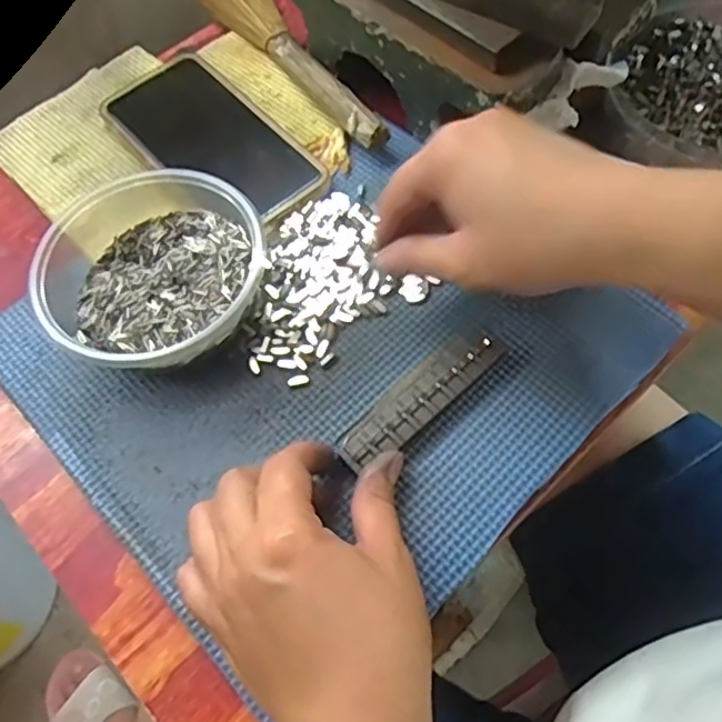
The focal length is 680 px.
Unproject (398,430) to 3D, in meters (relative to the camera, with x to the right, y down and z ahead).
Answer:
(0.018, 0.033, 0.323)

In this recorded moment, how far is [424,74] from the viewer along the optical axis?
37.9 centimetres

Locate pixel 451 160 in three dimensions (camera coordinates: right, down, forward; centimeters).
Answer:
(3.6, -7.9, 26.8)

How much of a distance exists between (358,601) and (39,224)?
32.8 cm

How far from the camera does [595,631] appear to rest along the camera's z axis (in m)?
0.480

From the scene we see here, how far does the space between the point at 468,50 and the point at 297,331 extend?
0.173m

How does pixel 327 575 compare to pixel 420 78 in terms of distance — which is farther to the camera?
pixel 420 78

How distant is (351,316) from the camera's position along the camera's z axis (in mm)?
365

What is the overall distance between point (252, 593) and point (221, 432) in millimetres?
107

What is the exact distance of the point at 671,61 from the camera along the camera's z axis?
1.304 feet

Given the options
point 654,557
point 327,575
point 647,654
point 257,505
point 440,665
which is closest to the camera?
point 327,575

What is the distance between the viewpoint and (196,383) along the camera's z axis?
353 millimetres

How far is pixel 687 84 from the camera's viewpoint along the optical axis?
387 millimetres

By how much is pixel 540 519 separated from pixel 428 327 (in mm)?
209

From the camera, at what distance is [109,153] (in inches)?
17.26

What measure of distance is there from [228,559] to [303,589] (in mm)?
37

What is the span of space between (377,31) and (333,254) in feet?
0.421

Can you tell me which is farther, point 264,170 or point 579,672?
point 579,672

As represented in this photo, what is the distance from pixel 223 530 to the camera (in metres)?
0.272

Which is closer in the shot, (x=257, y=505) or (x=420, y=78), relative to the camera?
(x=257, y=505)

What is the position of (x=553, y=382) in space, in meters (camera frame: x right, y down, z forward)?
(0.096, 0.011, 0.340)

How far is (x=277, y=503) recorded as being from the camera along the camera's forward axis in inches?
10.40

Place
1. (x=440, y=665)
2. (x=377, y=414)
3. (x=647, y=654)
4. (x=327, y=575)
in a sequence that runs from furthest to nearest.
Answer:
1. (x=440, y=665)
2. (x=647, y=654)
3. (x=377, y=414)
4. (x=327, y=575)
